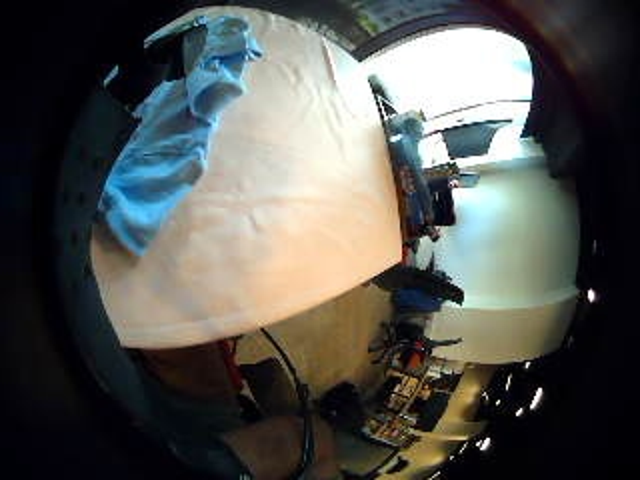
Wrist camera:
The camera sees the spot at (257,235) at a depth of 6 in.
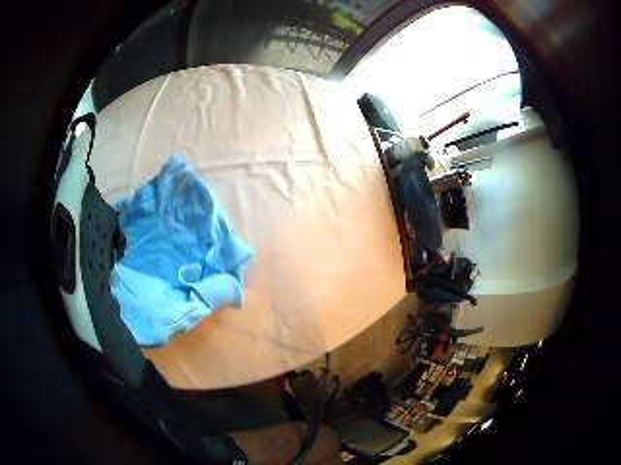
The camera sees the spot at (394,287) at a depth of 16 in.
